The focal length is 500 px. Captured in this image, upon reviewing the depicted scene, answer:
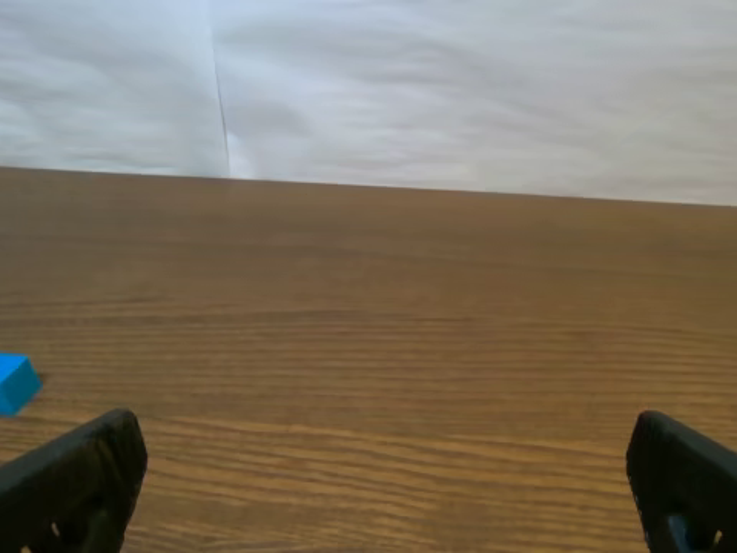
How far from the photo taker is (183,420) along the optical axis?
318mm

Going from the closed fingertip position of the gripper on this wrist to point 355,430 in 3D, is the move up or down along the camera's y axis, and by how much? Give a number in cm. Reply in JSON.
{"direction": "down", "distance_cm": 6.4}

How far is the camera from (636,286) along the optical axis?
0.45m

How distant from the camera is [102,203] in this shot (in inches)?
22.99

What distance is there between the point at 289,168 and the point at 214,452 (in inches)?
16.47

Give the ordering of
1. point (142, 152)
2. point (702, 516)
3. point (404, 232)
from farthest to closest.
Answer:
1. point (142, 152)
2. point (404, 232)
3. point (702, 516)

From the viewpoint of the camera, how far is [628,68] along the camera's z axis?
53.6 cm

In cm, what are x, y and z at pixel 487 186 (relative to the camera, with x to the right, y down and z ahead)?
(15.0, -11.3, 62.9)

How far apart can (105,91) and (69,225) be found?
18.0 centimetres

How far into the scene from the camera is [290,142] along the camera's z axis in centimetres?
62.1

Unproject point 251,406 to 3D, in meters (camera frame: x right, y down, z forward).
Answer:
(-0.076, 0.084, 0.328)

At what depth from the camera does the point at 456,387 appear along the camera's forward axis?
1.126 feet

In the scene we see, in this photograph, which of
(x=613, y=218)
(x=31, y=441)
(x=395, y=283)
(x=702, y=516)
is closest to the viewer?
(x=702, y=516)

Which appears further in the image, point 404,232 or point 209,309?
point 404,232

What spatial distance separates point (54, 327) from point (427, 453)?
0.992ft

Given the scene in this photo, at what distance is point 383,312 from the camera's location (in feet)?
1.37

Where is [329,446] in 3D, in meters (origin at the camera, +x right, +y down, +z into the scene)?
(-0.023, 0.102, 0.301)

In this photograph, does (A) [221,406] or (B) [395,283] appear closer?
(A) [221,406]

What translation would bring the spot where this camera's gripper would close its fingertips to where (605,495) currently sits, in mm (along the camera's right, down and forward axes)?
(128, 90, 172)

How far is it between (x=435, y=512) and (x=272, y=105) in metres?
0.49

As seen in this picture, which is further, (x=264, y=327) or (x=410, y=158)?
(x=410, y=158)

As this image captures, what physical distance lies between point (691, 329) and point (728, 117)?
307mm

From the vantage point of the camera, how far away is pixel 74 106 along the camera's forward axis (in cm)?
62.2

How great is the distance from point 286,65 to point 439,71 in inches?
6.81

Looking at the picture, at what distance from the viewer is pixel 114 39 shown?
57.4 cm

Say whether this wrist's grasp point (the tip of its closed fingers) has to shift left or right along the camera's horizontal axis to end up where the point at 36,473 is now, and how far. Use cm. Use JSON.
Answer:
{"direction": "left", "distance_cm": 5.4}

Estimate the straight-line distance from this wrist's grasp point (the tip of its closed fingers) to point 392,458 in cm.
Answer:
20.9
